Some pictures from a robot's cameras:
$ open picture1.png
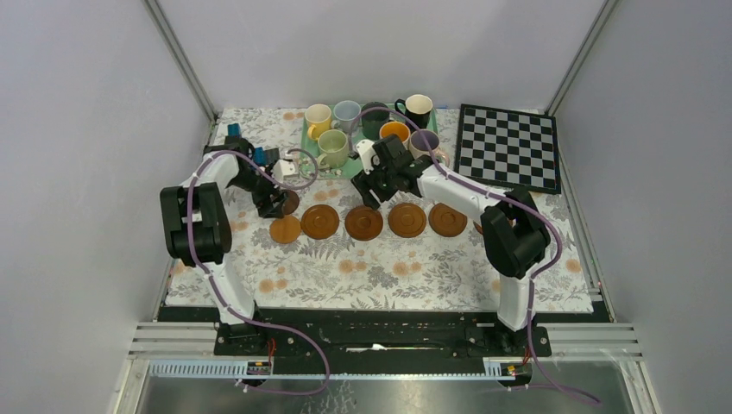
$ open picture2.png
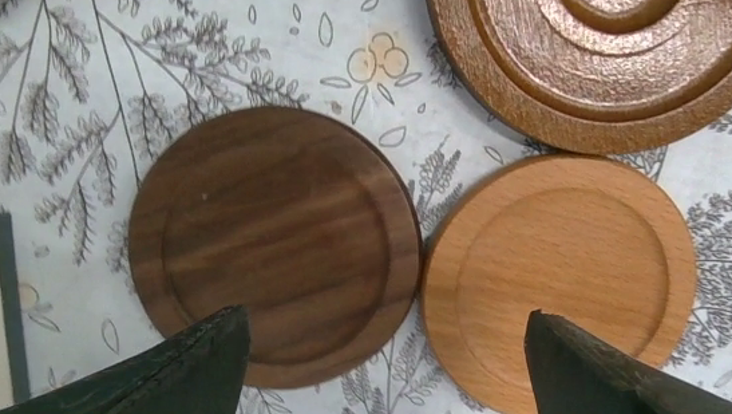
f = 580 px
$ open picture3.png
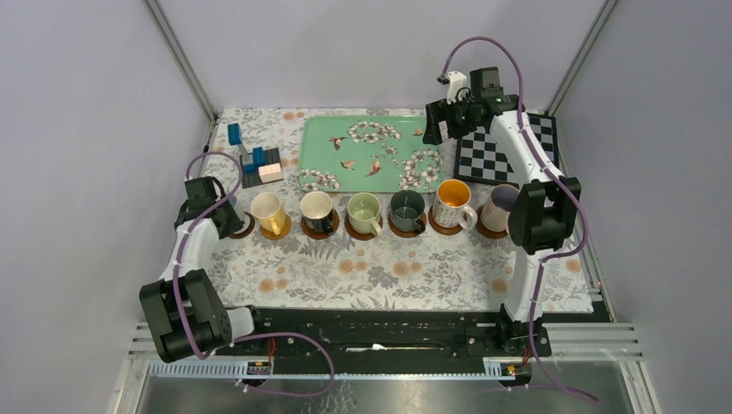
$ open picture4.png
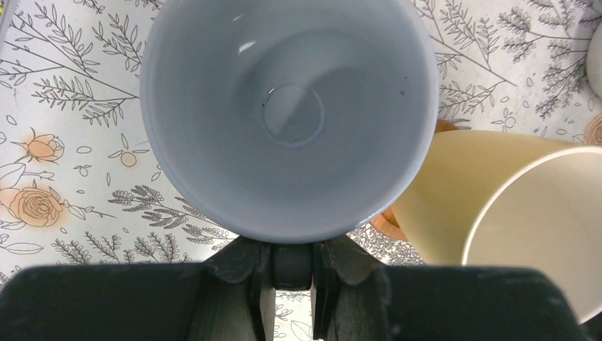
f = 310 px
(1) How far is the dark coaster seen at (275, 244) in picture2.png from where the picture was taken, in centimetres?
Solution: Roughly 17.9 cm from the viewpoint.
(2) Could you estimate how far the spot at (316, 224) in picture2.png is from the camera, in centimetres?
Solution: I'd say 17.7 cm.
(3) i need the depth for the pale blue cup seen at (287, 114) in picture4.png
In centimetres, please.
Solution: It's about 13.7 cm away.
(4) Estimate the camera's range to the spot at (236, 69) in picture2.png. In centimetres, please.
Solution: That's 17.5 cm.
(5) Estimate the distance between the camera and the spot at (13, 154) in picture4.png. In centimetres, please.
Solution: It's roughly 18.0 cm from the lens.
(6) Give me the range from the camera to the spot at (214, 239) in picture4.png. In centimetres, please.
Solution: Roughly 21.2 cm.
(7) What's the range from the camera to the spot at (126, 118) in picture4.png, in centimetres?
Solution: That's 18.3 cm.
